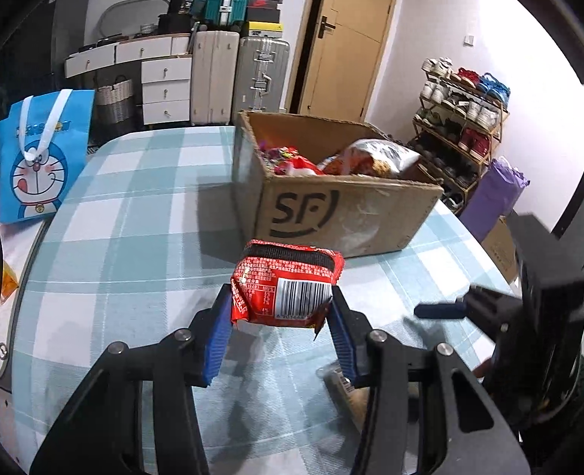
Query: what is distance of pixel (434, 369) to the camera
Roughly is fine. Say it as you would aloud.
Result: two inches
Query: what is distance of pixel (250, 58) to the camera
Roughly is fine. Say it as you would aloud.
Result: fifty-four inches
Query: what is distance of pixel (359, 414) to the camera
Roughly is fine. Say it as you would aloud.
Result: six inches
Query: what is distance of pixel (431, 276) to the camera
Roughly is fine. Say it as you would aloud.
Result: eleven inches
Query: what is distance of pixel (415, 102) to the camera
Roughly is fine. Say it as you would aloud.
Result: eighty-four inches
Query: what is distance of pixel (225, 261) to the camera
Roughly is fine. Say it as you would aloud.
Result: eleven inches
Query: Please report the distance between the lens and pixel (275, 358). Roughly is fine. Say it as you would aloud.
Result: eight inches
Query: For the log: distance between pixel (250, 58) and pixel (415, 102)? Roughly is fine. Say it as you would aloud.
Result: seventy-six inches
